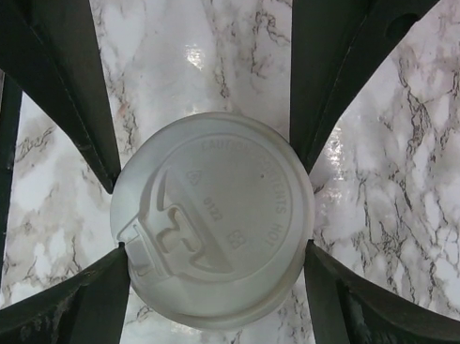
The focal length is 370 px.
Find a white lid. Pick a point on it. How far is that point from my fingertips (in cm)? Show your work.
Where the fingertips would meet: at (217, 257), depth ≈ 14.9 cm
White lid: at (212, 202), depth ≈ 14.2 cm
Ahead = object depth − fingertip depth = 14.2 − 14.9 = -0.7 cm
Right of the fingertips ≈ -0.2 cm
Down from the fingertips ≈ -2.2 cm
Straight-line distance = √(ahead² + right² + down²) = √((-0.7)² + (-0.2)² + (-2.2)²) = 2.3 cm
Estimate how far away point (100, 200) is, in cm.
28.3
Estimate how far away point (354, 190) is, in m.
0.251
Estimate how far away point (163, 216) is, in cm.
14.3
